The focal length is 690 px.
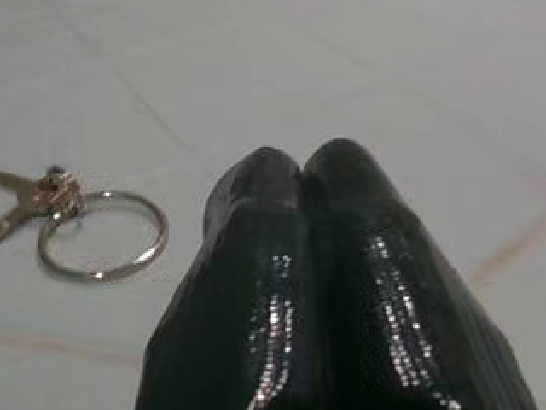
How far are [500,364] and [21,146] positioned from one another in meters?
0.246

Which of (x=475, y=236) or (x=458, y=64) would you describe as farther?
(x=458, y=64)

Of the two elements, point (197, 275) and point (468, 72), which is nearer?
point (197, 275)

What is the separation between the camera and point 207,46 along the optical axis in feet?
1.207

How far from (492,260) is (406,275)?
154 millimetres

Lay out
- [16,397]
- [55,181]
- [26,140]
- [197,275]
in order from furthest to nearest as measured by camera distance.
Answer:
1. [26,140]
2. [55,181]
3. [16,397]
4. [197,275]

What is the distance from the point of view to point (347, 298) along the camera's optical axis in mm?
67

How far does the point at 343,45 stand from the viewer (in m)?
0.364

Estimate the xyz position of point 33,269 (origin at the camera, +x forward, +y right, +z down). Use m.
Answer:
(0.212, -0.074, 0.019)

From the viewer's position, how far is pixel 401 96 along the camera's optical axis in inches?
12.08

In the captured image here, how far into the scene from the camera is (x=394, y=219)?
7.2 centimetres

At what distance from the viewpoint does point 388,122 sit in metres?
0.287

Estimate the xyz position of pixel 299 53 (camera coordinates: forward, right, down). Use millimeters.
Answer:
(354, 14, -79)

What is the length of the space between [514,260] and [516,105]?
109mm

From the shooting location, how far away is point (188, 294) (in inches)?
2.83

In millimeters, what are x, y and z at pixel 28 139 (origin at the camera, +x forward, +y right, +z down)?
(280, -101, -27)

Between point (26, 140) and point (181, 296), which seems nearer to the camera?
point (181, 296)

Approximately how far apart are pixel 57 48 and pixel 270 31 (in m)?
0.120

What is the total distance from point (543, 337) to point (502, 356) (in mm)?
128

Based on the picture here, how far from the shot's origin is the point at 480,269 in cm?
20.9

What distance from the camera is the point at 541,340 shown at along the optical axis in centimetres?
18.5

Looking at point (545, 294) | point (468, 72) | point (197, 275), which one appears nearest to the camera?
point (197, 275)

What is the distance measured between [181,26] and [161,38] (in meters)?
0.022
